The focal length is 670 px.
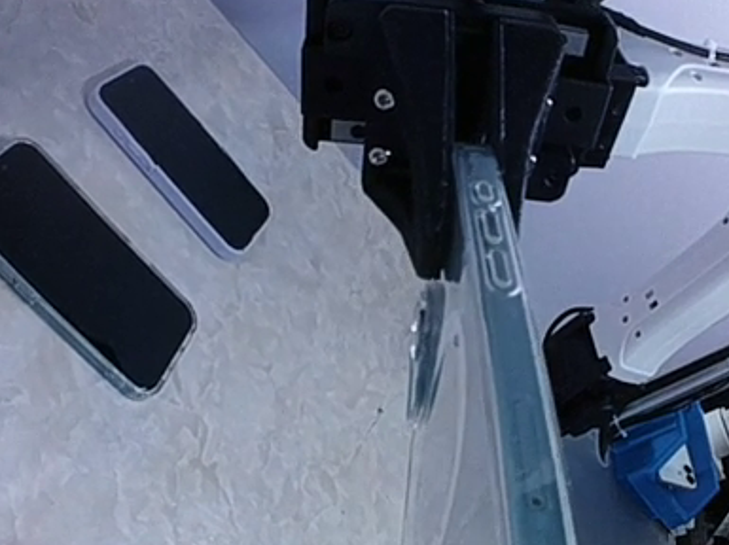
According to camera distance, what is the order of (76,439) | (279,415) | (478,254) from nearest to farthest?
1. (478,254)
2. (76,439)
3. (279,415)

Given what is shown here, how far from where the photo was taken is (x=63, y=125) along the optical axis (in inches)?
14.93

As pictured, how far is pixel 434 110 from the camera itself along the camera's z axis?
0.569 feet

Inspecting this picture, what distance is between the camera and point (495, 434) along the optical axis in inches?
3.55

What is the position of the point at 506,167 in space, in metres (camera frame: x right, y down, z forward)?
(0.036, -0.027, 0.169)

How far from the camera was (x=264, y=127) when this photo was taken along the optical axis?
0.564 m

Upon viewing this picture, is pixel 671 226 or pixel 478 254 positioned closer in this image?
pixel 478 254

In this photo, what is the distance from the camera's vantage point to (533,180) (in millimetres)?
223

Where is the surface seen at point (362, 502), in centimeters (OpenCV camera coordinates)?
(-0.2, 15.4, 43.3)

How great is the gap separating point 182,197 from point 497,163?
304mm

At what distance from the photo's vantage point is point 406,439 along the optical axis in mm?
507

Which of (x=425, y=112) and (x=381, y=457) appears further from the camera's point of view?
(x=381, y=457)

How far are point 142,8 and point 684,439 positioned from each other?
0.804 meters

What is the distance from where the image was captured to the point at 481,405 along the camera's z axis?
0.100m

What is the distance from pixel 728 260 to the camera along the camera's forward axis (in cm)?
47.2

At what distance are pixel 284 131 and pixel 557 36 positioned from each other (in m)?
0.431

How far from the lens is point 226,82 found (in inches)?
21.66

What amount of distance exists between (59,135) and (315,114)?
230mm

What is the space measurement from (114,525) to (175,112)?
11.26 inches

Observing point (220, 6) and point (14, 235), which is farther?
point (220, 6)

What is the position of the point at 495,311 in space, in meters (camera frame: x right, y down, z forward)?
(0.022, 0.006, 0.110)

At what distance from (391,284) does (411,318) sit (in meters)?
0.036

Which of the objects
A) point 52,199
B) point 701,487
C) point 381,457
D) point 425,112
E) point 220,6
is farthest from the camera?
point 701,487
